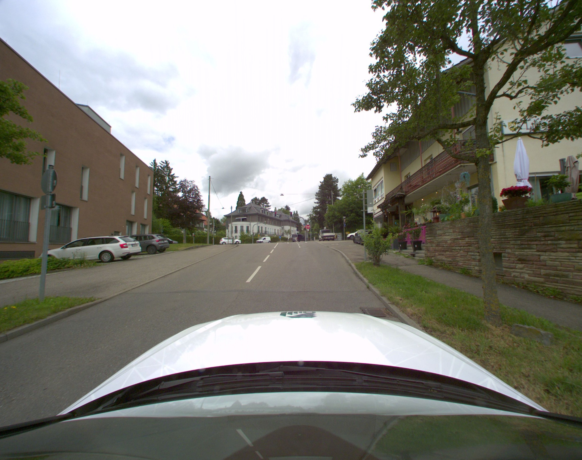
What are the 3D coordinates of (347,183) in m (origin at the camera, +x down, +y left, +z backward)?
(-7.97, -9.41, -39.04)

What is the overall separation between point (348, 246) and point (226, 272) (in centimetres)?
1381

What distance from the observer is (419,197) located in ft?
52.7

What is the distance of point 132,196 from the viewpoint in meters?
23.9

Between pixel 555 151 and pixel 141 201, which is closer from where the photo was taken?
pixel 555 151

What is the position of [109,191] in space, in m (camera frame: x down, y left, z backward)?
(-3.28, 16.67, -19.58)

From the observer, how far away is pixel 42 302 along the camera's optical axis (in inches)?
185

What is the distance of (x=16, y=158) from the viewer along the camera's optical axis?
4273 mm

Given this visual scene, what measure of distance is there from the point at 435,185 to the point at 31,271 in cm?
2067

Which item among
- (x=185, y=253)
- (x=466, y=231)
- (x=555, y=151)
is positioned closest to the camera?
(x=466, y=231)

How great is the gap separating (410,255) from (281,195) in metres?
23.8

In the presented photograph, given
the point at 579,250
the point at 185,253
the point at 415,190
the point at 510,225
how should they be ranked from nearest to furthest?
the point at 579,250 → the point at 510,225 → the point at 415,190 → the point at 185,253

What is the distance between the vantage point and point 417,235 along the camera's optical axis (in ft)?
38.5

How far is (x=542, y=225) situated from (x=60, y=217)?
84.8 ft

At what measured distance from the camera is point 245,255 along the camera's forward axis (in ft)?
48.5

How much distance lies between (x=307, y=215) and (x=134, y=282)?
164ft

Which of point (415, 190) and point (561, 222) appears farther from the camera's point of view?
point (415, 190)

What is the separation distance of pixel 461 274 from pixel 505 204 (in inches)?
94.1

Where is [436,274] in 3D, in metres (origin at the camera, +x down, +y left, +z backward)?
(1.50, -4.71, -7.26)

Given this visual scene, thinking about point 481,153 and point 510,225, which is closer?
point 481,153

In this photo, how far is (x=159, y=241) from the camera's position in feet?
53.9

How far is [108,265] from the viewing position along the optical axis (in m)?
10.8

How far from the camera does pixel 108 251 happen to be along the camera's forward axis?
11813mm
